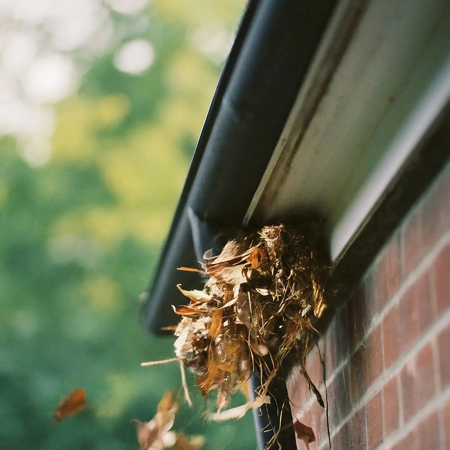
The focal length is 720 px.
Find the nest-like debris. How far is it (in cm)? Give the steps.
Position in the image: (253, 308)
Edge pixels: (198, 384), (313, 229)
Size in pixels = √((313 - 198)² + (384 - 229)²) = 193 px
Actual size ≈ 25.4 cm
Depth = focal length × actual size / size in pixels = 720 × 25.4 / 193 = 94.8 cm
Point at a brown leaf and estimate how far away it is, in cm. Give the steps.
Position in the image: (228, 274)
Edge pixels: (206, 271), (244, 276)
Size in pixels = √((244 - 206)² + (276 - 271)²) = 38 px
Actual size ≈ 5.0 cm
Depth = focal length × actual size / size in pixels = 720 × 5.0 / 38 = 94.7 cm
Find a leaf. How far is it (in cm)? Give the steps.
Position in the image: (239, 409)
Edge pixels: (210, 419), (269, 398)
Size in pixels = √((269 - 210)² + (419 - 398)²) = 63 px
Actual size ≈ 8.3 cm
Depth = focal length × actual size / size in pixels = 720 × 8.3 / 63 = 94.9 cm
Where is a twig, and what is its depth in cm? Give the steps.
Position in the image: (185, 384)
Edge pixels: (180, 359), (190, 407)
Size in pixels = √((190 - 180)² + (407 - 359)²) = 49 px
Actual size ≈ 6.7 cm
Depth = focal length × actual size / size in pixels = 720 × 6.7 / 49 = 98.4 cm
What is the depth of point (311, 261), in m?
0.946
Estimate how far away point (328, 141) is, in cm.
90.0
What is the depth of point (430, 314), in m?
0.732
